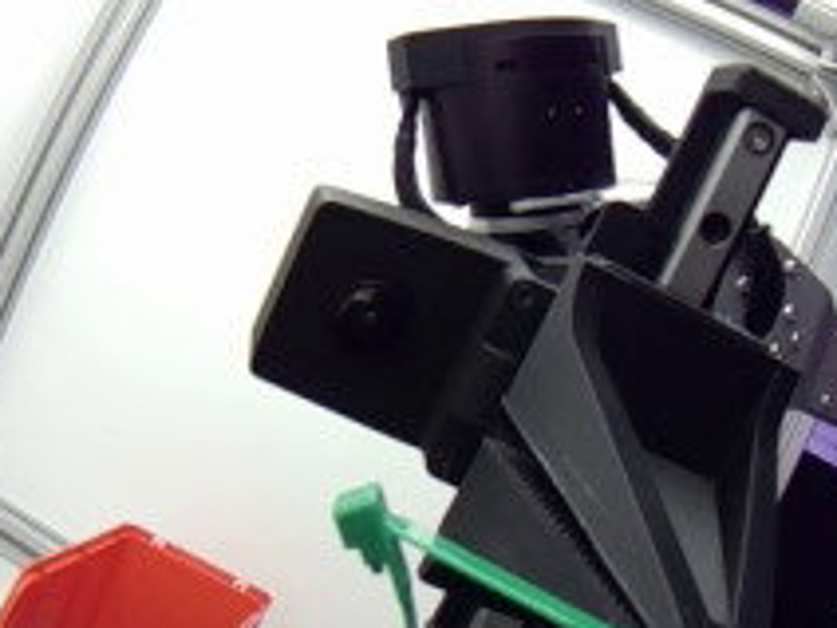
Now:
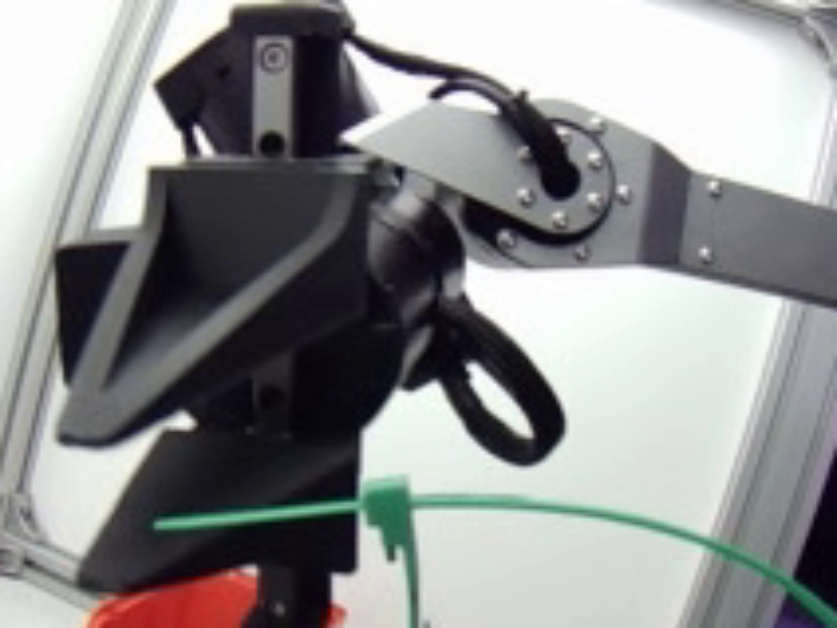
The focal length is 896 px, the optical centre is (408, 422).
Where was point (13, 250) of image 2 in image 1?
out of view
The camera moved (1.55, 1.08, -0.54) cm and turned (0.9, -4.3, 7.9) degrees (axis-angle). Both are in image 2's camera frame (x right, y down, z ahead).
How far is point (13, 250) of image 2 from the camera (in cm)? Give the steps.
Same point in image 1: out of view, so can't triangulate
Depth ≈ 84.3 cm
